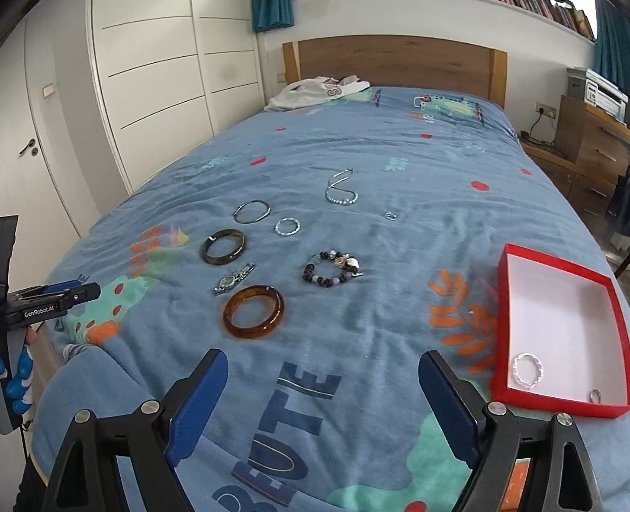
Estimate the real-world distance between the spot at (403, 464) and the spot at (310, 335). 16.1 cm
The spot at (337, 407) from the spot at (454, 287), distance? 19.5 cm
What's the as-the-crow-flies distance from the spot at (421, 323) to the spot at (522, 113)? 194.0 cm
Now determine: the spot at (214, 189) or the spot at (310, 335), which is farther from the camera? the spot at (214, 189)
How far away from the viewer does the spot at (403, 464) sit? 16.3 cm
